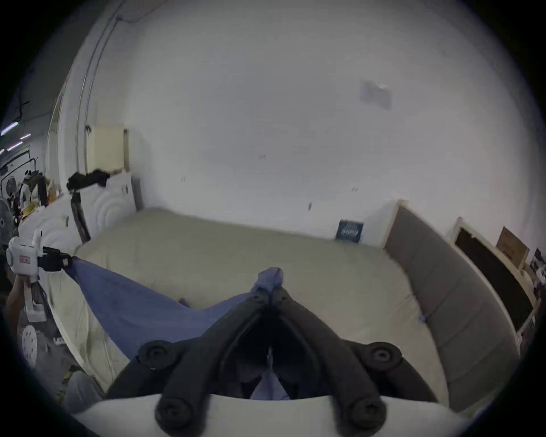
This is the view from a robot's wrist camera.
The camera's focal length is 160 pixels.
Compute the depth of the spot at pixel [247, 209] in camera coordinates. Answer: About 1125 millimeters.
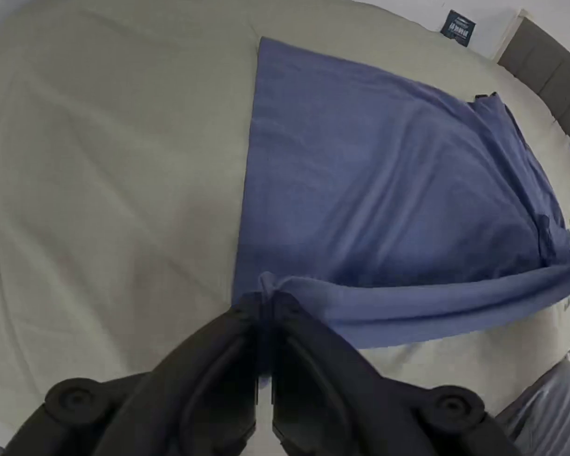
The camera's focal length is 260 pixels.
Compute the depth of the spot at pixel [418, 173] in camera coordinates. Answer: About 275 millimeters.
